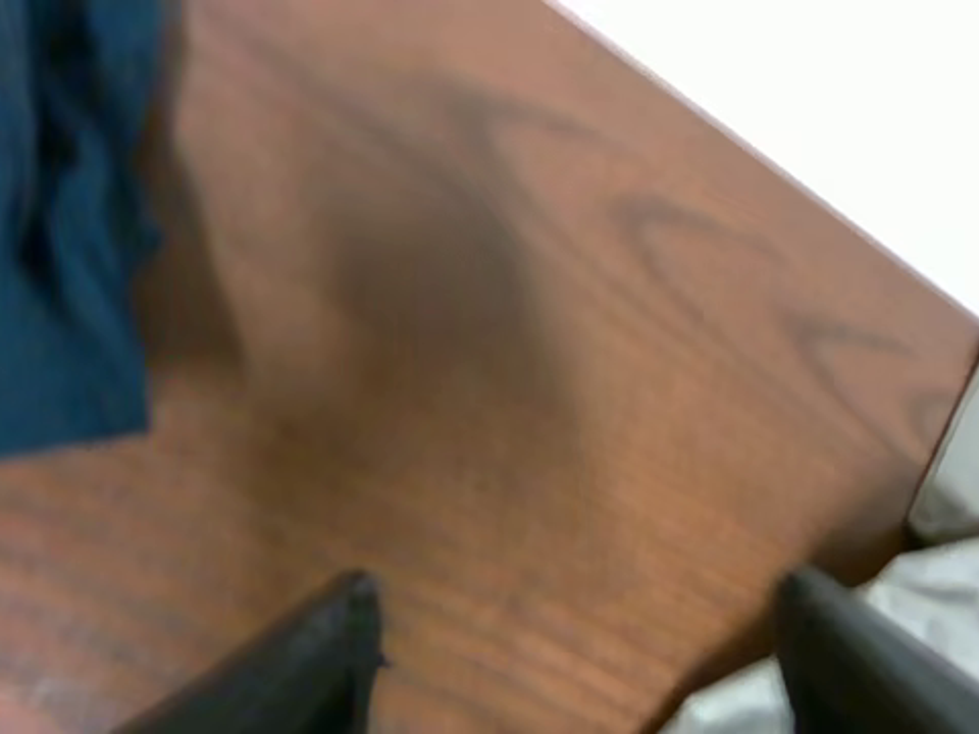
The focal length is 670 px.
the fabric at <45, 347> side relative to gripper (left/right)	Left.
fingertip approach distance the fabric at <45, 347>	3.9cm.
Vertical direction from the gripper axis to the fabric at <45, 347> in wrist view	Up.
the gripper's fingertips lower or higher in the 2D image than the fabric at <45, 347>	Lower.
